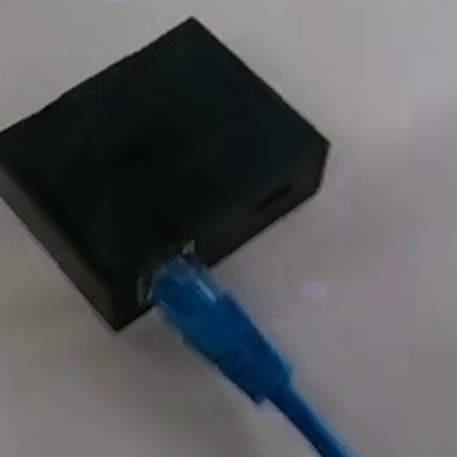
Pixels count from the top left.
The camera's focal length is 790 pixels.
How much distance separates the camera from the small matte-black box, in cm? The camera is 17.2 centimeters from the small matte-black box.
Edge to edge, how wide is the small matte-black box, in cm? 6.2 centimeters or so.
